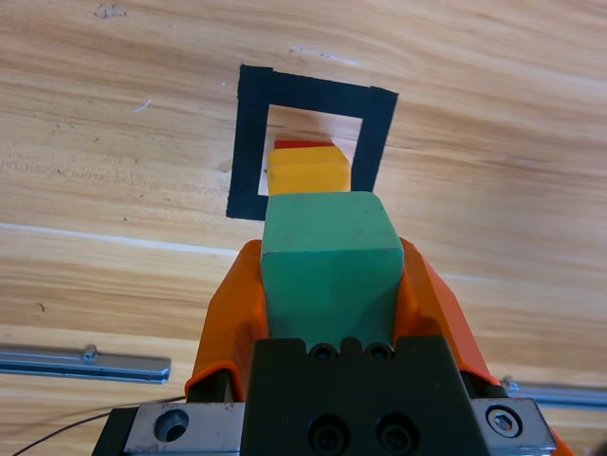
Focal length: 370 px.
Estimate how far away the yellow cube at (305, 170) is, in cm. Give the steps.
Actual size ≈ 3.9 cm
Endpoints: (268, 173), (349, 168)
Size in pixels = √((349 - 268)² + (173 - 168)²) = 81 px
Distance = focal length · actual size / size in pixels = 370 · 3.9 / 81 = 17.8 cm
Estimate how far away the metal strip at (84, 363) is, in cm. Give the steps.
Actual size ≈ 2.5 cm
Endpoints: (84, 378), (86, 347)
Size in pixels = √((86 - 84)² + (378 - 347)²) = 31 px
Distance = focal length · actual size / size in pixels = 370 · 2.5 / 31 = 29.8 cm
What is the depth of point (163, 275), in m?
0.29
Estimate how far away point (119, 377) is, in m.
0.31
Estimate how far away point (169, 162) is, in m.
0.25
